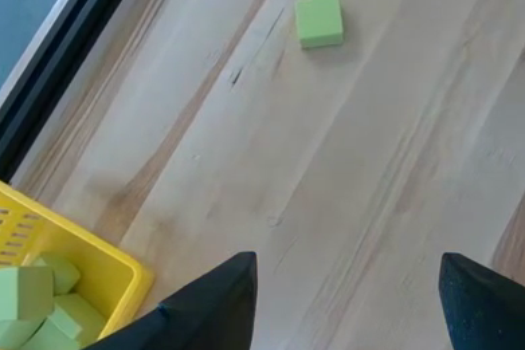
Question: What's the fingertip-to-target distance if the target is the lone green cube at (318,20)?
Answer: 24 centimetres

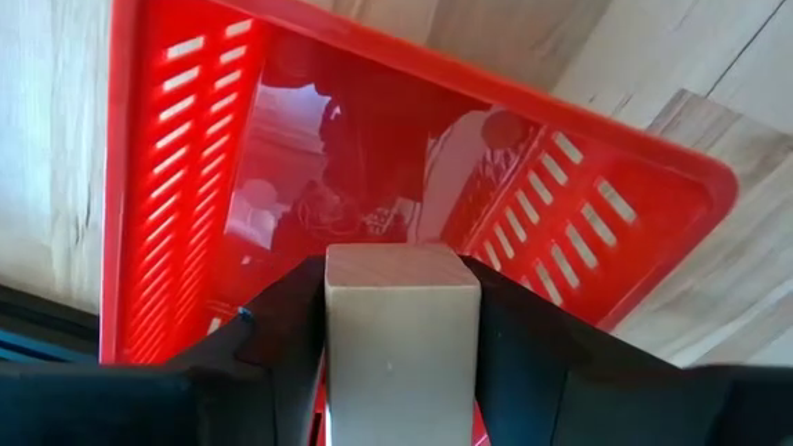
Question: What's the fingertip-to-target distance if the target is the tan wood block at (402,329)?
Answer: 3 centimetres

